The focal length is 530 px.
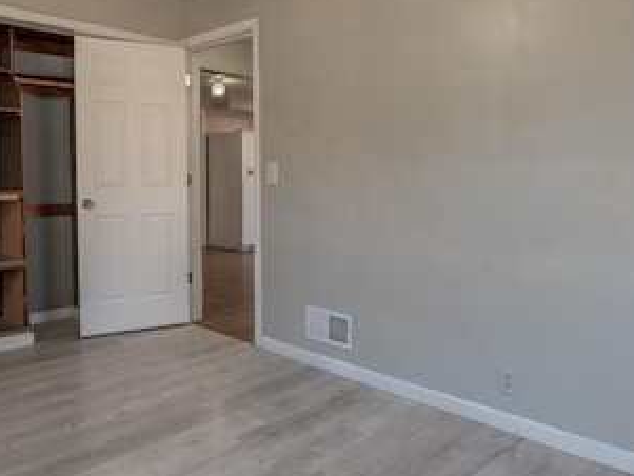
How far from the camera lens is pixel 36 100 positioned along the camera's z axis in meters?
4.08

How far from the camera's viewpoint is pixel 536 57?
235cm

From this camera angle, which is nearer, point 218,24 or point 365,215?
point 365,215

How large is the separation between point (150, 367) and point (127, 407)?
562 mm

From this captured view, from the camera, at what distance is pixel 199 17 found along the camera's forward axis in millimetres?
3966

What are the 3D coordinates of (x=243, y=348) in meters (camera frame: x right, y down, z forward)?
(-0.53, 0.75, 3.74)

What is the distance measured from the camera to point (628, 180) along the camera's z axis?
2180 mm

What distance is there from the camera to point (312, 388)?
10.2 ft

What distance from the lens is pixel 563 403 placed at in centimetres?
245

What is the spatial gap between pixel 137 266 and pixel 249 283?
6.65 ft

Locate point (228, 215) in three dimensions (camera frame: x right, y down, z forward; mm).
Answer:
(-1412, -383, 8234)

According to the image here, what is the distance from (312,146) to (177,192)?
1409 millimetres

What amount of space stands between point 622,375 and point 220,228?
678cm

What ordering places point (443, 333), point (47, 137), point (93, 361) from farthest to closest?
point (47, 137) → point (93, 361) → point (443, 333)

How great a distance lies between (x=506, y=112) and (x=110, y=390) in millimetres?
2541

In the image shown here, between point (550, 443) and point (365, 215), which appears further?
point (365, 215)

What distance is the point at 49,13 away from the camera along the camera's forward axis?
11.3 feet

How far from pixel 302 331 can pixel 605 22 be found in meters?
2.37

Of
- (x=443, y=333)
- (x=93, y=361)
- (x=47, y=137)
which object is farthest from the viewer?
(x=47, y=137)

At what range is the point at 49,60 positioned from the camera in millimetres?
4051

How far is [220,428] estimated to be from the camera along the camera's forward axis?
258 cm

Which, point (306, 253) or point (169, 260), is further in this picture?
point (169, 260)

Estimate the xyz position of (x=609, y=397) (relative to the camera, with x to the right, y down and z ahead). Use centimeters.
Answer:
(121, 65, 233)
